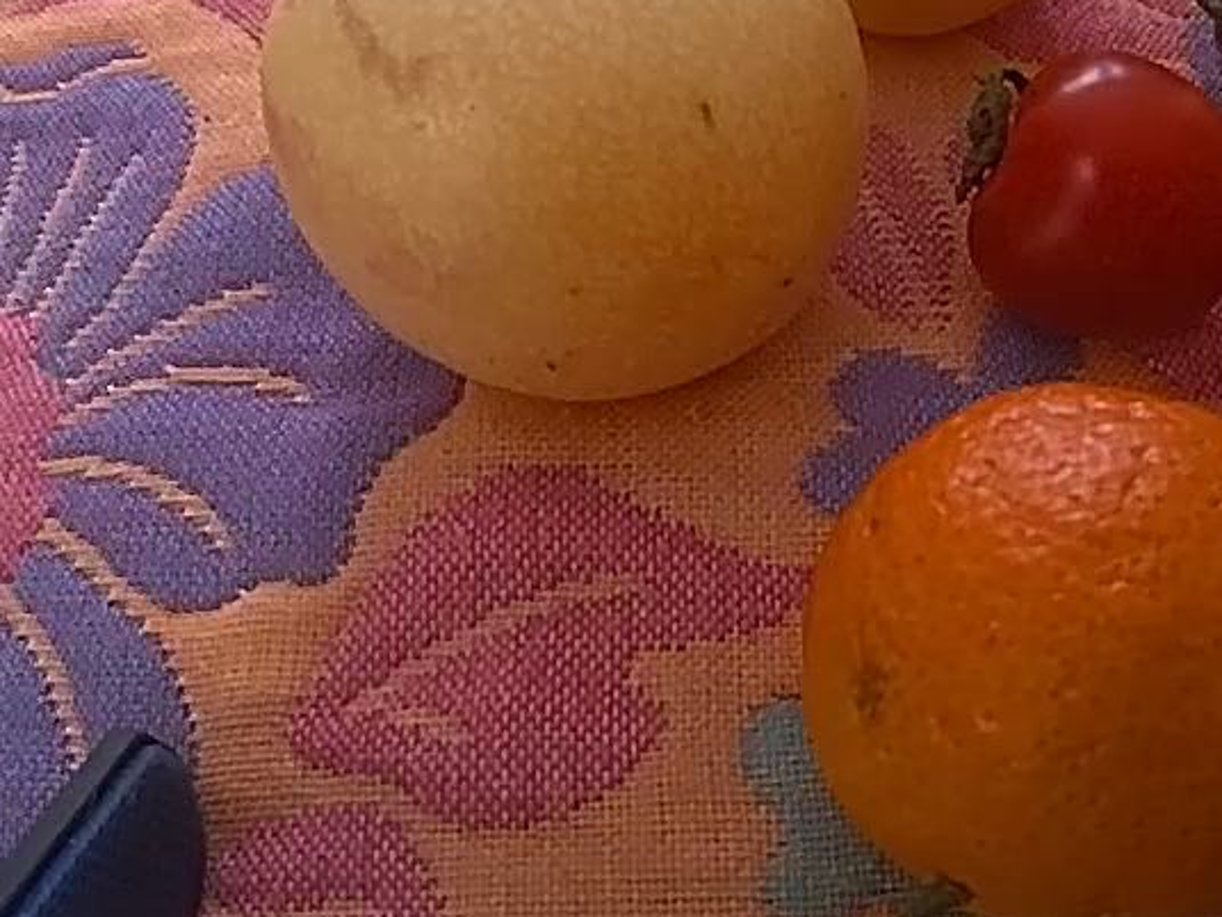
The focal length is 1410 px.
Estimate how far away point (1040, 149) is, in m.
0.127
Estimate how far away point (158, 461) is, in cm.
12.8
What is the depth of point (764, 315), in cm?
12.1
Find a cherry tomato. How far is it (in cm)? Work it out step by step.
Position in the image: (1102, 174)
Opposite edges: (1109, 55), (1109, 338)
Size in pixels = 338 - 55 = 283 px
Physical size ≈ 2.7 cm
Depth = focal length × physical size / size in pixels = 1410 × 2.7 / 283 = 13.5 cm
